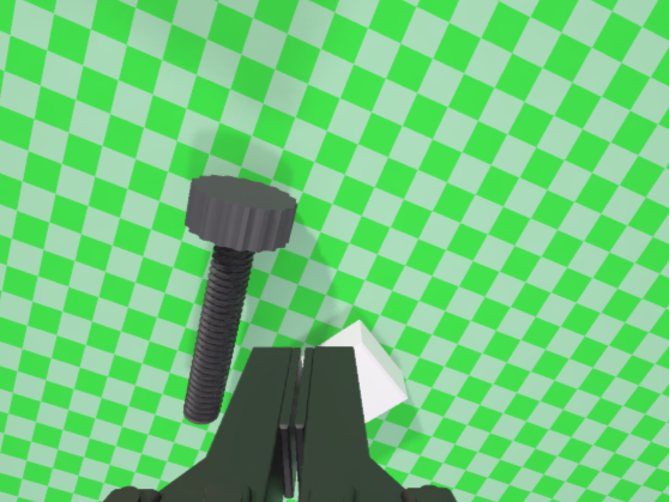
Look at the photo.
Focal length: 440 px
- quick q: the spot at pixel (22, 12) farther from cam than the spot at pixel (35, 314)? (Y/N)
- N
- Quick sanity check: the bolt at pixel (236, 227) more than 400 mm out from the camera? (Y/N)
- N
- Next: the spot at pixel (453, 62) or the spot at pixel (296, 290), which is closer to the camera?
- The spot at pixel (453, 62)
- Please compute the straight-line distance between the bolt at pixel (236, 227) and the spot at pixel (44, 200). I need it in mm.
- 117 mm
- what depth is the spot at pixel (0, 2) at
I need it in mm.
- 194 mm
